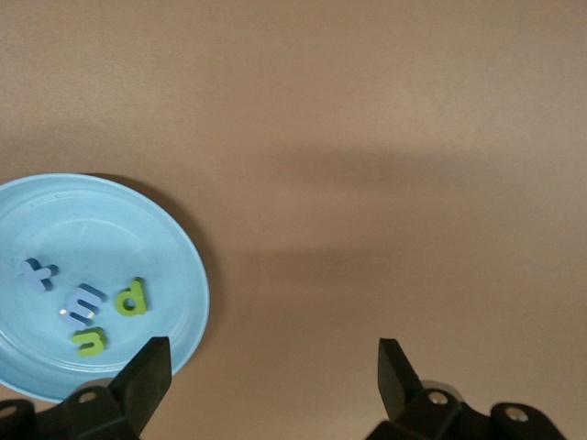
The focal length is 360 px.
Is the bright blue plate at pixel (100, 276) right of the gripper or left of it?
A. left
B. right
A
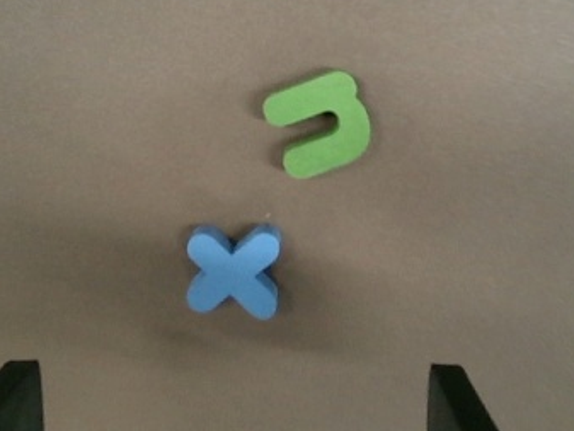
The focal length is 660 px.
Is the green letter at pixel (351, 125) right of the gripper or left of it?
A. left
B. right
B
